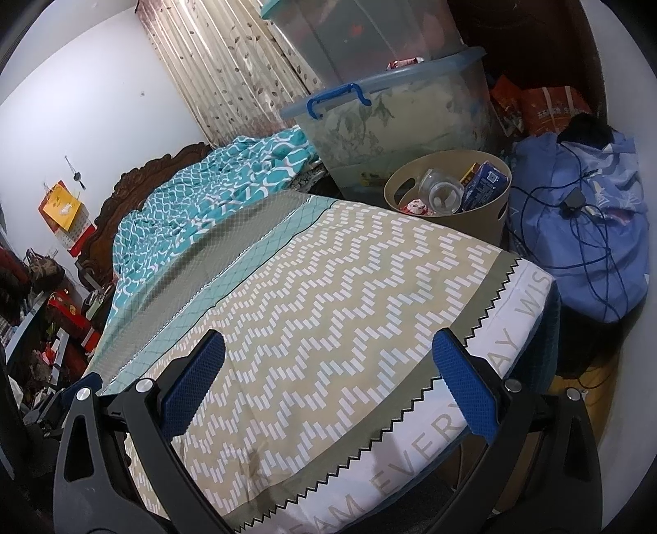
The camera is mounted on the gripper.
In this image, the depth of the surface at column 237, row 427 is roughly 17.5 cm.
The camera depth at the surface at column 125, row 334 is 46.7 cm.
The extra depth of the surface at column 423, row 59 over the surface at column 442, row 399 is 16.9 cm.
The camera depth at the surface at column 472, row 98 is 37.5 cm.
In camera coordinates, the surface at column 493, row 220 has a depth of 28.1 cm.
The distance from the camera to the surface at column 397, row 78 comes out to 31.5 cm.
